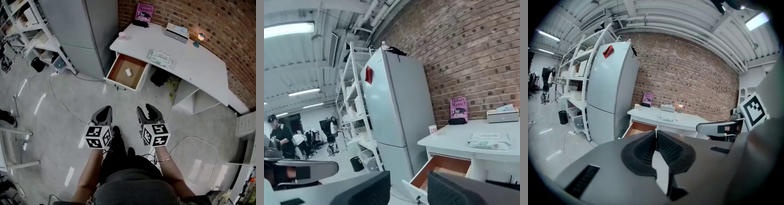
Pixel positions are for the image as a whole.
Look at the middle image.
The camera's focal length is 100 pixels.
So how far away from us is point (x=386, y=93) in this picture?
83.9 centimetres from the camera.
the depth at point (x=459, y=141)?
Roughly 46.2 centimetres.
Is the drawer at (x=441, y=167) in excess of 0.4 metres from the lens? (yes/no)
yes
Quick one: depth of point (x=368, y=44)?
Looks like 219.1 centimetres.
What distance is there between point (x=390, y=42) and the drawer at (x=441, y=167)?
About 191.2 centimetres, straight-line.
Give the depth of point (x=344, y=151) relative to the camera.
Looks like 327.3 centimetres.
